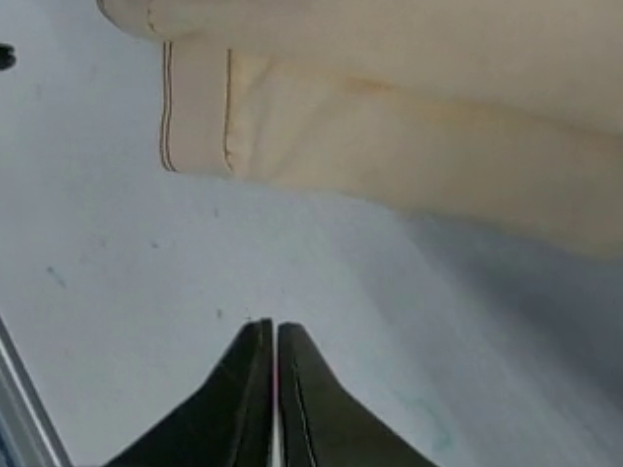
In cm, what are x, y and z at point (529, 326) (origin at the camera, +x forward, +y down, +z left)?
(15.4, 1.8, -4.2)

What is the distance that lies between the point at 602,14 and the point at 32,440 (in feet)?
1.168

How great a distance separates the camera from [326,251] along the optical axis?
0.193 metres

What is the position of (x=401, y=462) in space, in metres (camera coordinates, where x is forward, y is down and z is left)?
(0.080, 0.023, -0.009)

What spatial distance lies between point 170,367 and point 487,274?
146 mm

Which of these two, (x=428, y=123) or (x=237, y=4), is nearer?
(x=428, y=123)

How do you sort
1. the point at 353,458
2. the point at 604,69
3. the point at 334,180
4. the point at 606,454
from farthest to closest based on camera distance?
the point at 334,180, the point at 606,454, the point at 604,69, the point at 353,458

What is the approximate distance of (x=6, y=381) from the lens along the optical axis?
40.0 centimetres

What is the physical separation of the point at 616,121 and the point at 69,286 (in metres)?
0.244

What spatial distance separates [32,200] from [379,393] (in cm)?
19.2

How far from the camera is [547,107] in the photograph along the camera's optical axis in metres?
0.134

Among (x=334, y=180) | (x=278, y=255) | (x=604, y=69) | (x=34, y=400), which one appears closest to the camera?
(x=604, y=69)

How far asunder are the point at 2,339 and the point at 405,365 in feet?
0.895

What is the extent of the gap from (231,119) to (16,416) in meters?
0.272

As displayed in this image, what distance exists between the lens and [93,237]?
0.945 ft

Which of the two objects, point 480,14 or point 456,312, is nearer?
point 480,14

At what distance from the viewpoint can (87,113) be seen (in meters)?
0.266

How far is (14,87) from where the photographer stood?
30.5 centimetres

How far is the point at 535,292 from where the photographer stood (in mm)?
151

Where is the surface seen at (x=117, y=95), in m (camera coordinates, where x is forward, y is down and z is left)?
(0.247, -0.045, 0.063)

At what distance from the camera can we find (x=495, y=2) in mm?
135

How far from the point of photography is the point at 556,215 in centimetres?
13.9

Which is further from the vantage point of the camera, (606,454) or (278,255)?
(278,255)
